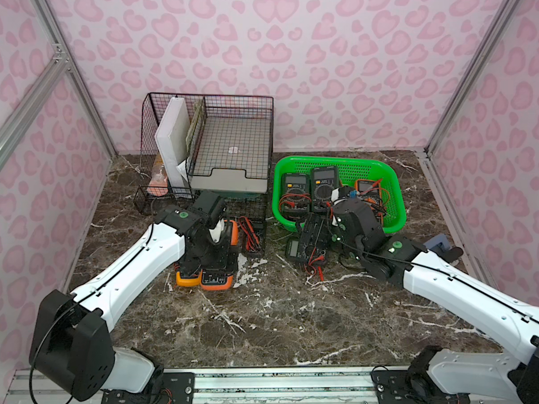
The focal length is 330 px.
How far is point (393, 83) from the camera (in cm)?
106.3
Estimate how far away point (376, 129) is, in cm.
120.6
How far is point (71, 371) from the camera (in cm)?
41.6
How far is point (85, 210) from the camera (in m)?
1.110
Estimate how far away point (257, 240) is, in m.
0.954
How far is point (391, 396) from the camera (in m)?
0.735
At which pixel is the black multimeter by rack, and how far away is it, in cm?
(252, 237), 95.3 cm
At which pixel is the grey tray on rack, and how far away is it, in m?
(229, 156), 1.053 m
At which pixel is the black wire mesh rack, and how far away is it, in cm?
(215, 152), 107.3 cm
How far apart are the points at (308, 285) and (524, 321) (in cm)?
52.7
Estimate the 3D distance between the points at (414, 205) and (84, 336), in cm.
99.0
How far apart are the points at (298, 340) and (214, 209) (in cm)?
41.2
